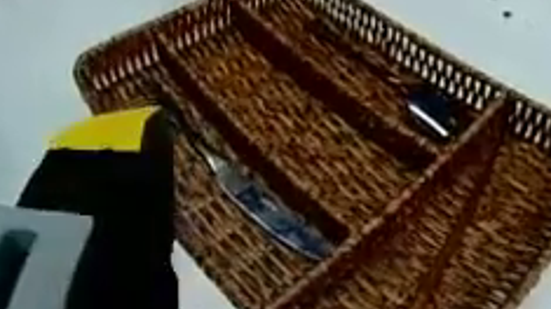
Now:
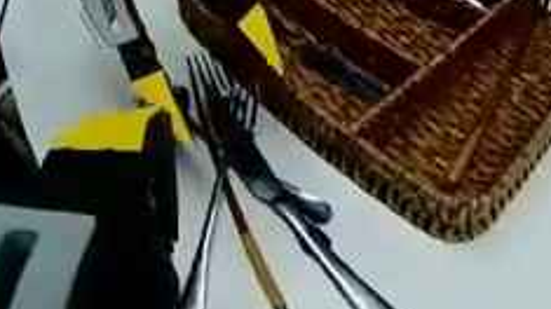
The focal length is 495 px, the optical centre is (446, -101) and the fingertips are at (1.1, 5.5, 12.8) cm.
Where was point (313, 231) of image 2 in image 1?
out of view
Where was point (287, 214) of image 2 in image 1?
out of view
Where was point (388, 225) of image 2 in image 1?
out of view
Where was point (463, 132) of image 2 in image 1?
[403, 296]
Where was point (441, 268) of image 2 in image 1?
out of view
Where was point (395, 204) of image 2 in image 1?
out of view
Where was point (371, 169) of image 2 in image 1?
out of view
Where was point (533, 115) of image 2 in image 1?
[488, 278]
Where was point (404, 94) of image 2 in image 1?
[333, 263]
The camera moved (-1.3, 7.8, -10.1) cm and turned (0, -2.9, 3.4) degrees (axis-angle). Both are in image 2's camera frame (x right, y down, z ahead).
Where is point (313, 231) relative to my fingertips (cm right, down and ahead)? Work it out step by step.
Same point in image 1: out of view, so can't triangulate
Estimated depth ≈ 24.7 cm
Right of the camera ≈ -8.2 cm
Down from the camera ≈ 20.6 cm
Offset = (right, down, depth) − fingertips = (-8.2, 20.6, 24.7) − (1.1, 5.5, 12.8) = (-9.3, 15.1, 11.9) cm
Between the fingers? no
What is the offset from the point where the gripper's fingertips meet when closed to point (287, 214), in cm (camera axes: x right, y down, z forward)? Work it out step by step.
Same point in image 1: out of view, so can't triangulate
Estimated depth ≈ 25.5 cm
Right of the camera ≈ -10.1 cm
Down from the camera ≈ 20.0 cm
Offset = (right, down, depth) − fingertips = (-10.1, 20.0, 25.5) − (1.1, 5.5, 12.8) = (-11.2, 14.5, 12.7) cm
Between the fingers? no
